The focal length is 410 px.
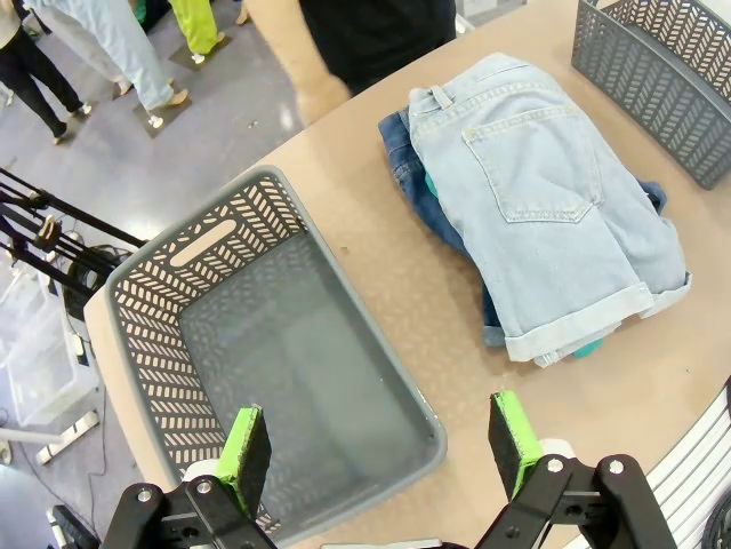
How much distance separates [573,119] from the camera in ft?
1.15

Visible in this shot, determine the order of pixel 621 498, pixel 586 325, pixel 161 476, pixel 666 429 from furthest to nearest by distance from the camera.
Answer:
1. pixel 161 476
2. pixel 666 429
3. pixel 586 325
4. pixel 621 498

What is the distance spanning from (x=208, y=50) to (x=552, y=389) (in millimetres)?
2333

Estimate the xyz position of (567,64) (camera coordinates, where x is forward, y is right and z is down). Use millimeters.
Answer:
(496, 297, -310)

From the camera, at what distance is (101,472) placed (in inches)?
51.98

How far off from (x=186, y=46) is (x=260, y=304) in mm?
2331

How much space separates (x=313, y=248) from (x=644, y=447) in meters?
0.43

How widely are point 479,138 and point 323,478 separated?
36.6cm

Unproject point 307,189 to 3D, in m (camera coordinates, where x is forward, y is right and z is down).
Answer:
(0.506, -0.070, -0.110)

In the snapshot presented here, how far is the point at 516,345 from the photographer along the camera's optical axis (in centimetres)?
31.8

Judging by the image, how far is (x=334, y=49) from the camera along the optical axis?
0.60 metres

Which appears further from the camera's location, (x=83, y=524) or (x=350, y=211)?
(x=83, y=524)

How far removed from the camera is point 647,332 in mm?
371

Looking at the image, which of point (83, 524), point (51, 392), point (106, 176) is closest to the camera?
point (83, 524)

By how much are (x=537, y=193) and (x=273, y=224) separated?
0.900ft

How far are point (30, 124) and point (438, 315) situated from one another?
3.49 meters

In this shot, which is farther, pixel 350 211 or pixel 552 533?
pixel 350 211

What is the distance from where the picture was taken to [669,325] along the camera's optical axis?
0.37m

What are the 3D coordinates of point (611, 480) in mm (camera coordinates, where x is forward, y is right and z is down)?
(77, 59, 48)

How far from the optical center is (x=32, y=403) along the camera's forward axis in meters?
1.41

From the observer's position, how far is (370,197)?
19.08 inches

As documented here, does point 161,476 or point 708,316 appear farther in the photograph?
point 161,476

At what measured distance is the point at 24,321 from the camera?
1.55 meters
